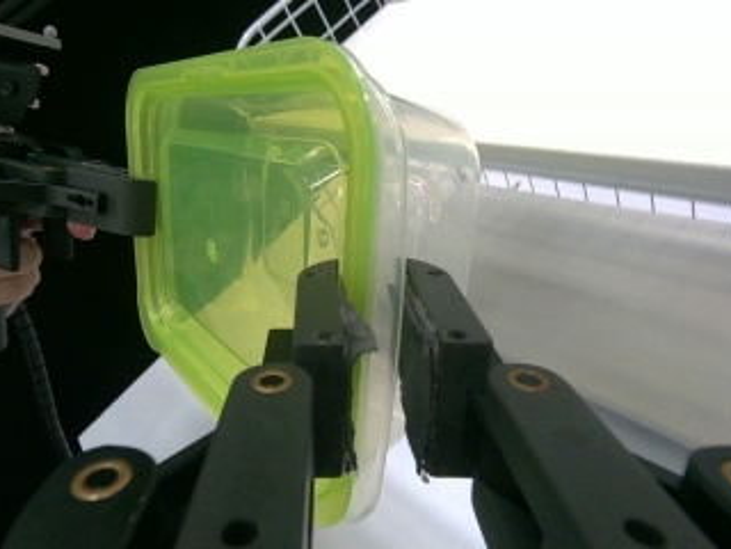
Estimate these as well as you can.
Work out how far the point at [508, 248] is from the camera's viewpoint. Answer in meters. 0.427
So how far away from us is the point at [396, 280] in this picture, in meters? 0.095
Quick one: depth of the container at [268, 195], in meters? 0.173
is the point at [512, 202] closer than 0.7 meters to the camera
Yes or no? Yes
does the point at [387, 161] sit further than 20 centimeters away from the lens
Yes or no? No
